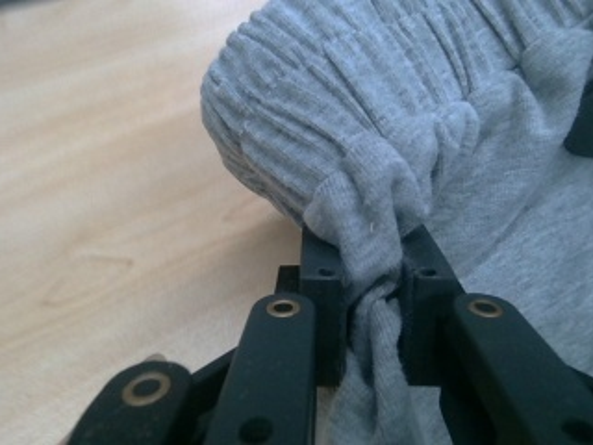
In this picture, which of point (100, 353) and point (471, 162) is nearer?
point (471, 162)

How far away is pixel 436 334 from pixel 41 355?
5.04 inches

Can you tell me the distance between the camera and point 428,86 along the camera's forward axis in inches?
3.77

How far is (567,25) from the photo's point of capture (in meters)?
0.10

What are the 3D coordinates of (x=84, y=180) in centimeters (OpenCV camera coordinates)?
(-8.9, -1.8, 17.4)

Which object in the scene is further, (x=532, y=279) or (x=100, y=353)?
(x=100, y=353)

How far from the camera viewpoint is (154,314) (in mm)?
144

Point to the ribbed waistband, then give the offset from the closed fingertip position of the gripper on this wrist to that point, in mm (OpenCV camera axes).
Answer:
[360,119], offset (-2, -30, -25)

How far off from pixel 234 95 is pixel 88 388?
104mm

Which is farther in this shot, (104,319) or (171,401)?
(104,319)

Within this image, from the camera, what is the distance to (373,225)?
0.273ft

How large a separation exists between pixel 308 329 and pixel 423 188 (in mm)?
42

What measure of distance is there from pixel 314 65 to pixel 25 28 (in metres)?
0.22

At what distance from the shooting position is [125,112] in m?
0.20

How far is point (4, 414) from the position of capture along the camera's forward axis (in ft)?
0.42

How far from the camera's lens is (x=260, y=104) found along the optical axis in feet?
0.30

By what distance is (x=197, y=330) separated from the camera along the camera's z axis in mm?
141

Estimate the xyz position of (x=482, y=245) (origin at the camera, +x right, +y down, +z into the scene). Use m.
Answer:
(0.053, 0.007, 0.111)
